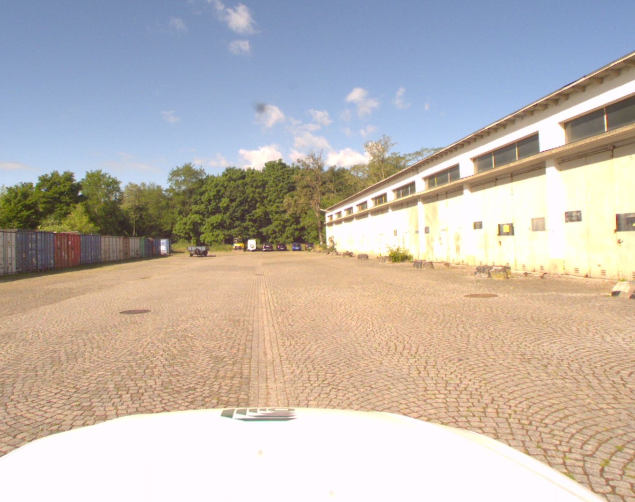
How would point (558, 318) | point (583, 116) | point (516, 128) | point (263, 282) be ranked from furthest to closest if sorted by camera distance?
point (263, 282) → point (516, 128) → point (583, 116) → point (558, 318)

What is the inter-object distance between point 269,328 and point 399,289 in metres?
6.16

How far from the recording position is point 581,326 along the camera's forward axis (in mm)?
7417

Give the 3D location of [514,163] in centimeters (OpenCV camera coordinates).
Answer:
(685, -311, 1737)

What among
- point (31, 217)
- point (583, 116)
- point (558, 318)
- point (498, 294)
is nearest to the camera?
point (558, 318)

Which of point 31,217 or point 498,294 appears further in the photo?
point 31,217

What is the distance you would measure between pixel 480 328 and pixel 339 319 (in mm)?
2509

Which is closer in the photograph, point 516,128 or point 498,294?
point 498,294

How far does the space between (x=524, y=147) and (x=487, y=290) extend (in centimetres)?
746

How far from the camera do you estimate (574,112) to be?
14687 mm

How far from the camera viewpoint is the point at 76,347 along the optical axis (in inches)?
265

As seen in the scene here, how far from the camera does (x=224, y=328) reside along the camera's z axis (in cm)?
830

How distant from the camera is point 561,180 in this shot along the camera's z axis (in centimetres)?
1569

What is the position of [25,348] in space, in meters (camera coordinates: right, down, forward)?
(-4.57, 1.52, 6.55)

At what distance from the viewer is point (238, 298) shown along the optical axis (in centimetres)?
1317

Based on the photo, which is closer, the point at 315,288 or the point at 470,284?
the point at 470,284

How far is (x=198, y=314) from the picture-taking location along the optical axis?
999 centimetres

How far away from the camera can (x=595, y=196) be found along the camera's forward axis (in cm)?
1428

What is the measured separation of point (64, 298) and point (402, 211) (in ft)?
73.9

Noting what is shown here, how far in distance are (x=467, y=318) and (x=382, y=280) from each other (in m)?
8.15

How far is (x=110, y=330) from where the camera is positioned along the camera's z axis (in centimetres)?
804

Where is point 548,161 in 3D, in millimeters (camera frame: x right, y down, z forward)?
(7357, -2896, 16033)

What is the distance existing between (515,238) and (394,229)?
49.6 ft
